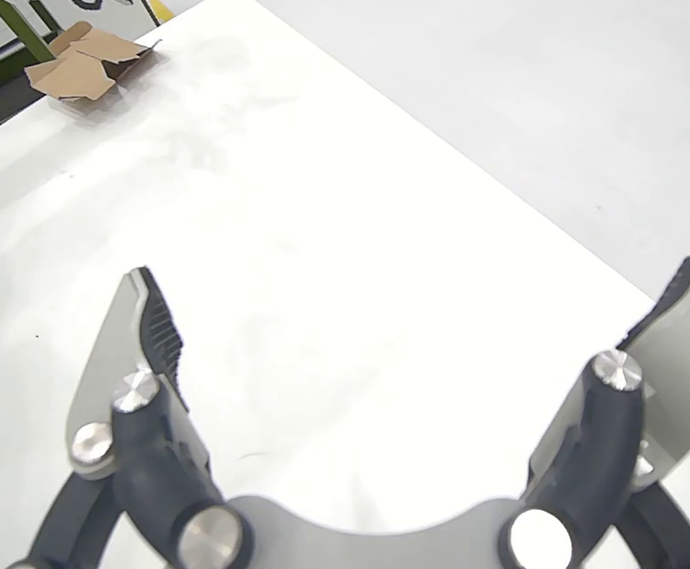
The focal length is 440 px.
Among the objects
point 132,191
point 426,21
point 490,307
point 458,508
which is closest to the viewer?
point 458,508

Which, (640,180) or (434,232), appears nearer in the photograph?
(434,232)

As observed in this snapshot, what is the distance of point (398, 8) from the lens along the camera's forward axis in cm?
158.4

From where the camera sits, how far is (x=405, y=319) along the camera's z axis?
0.349m

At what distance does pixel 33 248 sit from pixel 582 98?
133.9 centimetres

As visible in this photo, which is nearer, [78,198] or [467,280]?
[467,280]

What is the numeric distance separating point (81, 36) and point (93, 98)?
193mm

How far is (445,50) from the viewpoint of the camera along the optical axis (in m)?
1.407

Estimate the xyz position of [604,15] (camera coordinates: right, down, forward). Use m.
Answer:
(0.895, -0.935, 1.297)

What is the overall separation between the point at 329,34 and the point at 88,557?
6.020 feet

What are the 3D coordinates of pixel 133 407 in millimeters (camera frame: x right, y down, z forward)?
(-37, 21, 83)

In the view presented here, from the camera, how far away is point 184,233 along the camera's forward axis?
17.93 inches

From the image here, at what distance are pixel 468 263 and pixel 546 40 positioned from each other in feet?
4.512

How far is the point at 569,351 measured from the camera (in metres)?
0.300

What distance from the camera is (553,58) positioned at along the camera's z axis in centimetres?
126.4

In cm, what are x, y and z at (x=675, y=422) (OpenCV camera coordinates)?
(5.9, 2.5, 7.3)

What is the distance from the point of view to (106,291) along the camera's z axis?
45.0 cm

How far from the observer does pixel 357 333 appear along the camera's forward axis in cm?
35.7

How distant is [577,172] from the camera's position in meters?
1.063

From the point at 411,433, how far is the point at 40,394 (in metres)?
0.335

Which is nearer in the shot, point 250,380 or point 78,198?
point 250,380

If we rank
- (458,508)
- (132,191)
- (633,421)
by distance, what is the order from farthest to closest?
(132,191), (458,508), (633,421)
